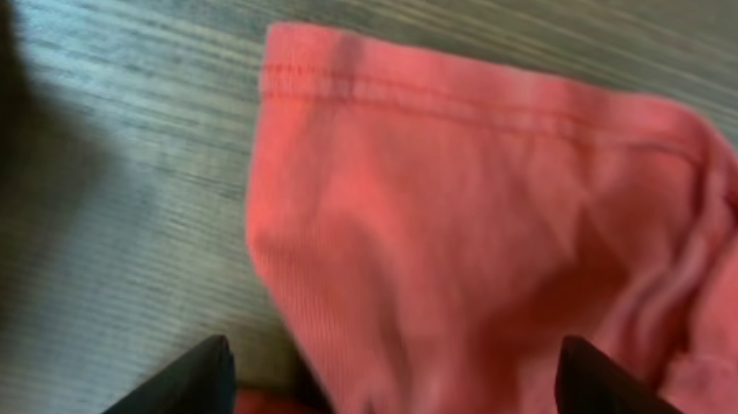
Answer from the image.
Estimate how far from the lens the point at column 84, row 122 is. It's 11.8 cm away.
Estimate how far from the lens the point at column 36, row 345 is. It's 12.5 cm away.
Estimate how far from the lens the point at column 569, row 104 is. It's 13.0 cm away.
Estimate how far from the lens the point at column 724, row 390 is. It's 14.7 cm away.
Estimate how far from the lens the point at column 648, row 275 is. It's 13.9 cm away.
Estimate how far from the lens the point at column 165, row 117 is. It's 12.0 cm away.
